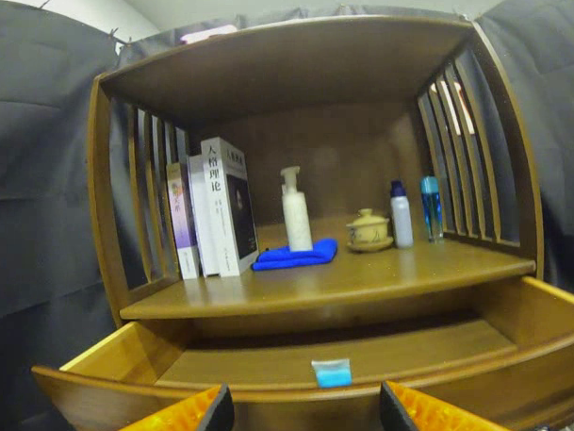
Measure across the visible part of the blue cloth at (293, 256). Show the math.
Physical span ≈ 14.8 cm
Endpoints: (252, 265), (336, 248)
Span in pixels = √((336 - 252)² + (265 - 248)²) = 86 px
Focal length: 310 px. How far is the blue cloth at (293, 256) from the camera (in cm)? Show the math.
Distance from the camera = focal length · physical span / span in pixels = 310 · 14.8 / 86 = 53.3 cm
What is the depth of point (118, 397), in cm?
16.3
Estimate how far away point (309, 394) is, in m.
0.148
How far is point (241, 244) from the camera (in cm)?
54.0
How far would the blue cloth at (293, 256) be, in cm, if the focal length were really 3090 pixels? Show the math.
Distance from the camera = focal length · physical span / span in pixels = 3090 · 14.8 / 86 = 531.8 cm
